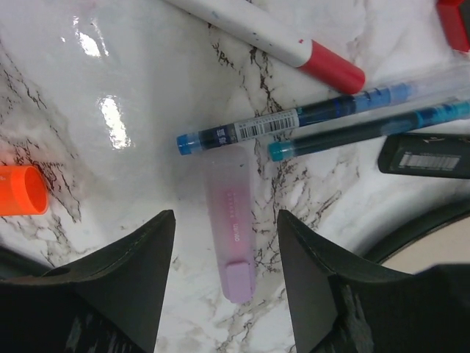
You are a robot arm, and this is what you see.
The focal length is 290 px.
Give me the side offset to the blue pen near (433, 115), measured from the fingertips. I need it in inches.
4.2 inches to the right
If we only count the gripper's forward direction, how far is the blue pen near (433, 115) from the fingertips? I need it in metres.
~0.035 metres
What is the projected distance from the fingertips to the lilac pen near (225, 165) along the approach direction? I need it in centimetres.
~2.1 centimetres
